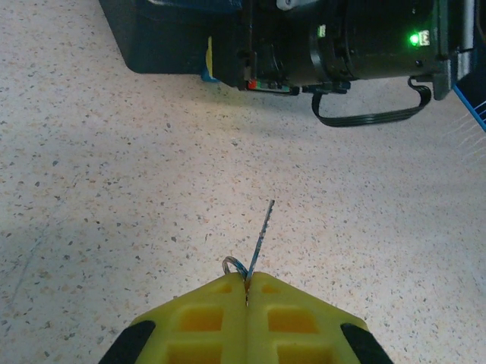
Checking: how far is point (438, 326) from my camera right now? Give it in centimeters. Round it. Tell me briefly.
In camera coordinates, point (438, 326) has a depth of 28 centimeters.
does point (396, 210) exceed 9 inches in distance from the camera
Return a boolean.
True
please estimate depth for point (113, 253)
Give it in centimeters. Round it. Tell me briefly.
The range from the camera to point (113, 253) is 19 centimeters.
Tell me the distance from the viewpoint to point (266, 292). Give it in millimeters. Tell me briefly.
In this image, the depth of point (266, 292) is roughly 80 millimeters.
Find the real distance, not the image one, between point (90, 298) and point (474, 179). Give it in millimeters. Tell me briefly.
Straight-line distance, point (90, 298) to point (474, 179): 578 millimeters.
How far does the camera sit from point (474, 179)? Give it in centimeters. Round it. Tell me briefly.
The depth of point (474, 179) is 49 centimeters.
